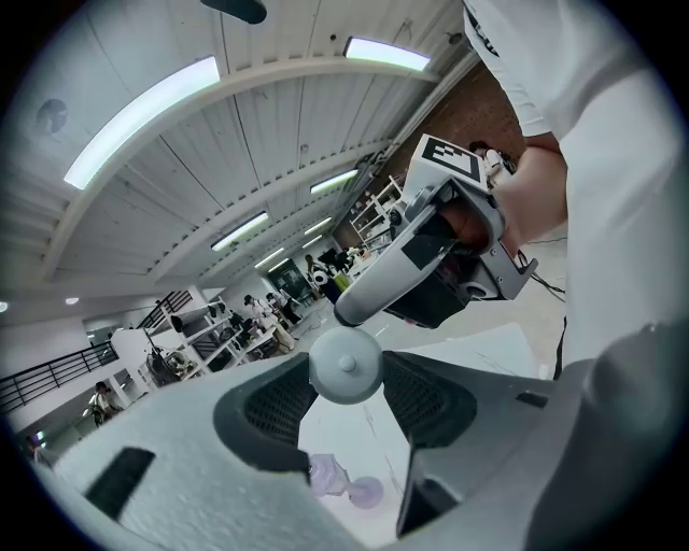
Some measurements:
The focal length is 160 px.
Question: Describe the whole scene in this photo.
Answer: A fisheye view shows a gripper holding a pale round object above a white surface, with a small purple item below it. A person in white clothing is at the right, with a hand at another device that carries a black-and-white square marker. Behind them is a large room with a white ceiling, strip lights, racks and several people.

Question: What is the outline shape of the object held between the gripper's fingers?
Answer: Round

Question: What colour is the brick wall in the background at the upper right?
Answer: Reddish brown

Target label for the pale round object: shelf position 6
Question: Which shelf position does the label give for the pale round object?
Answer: Shelf position 6

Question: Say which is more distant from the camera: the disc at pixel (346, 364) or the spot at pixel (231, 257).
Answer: The spot at pixel (231, 257).

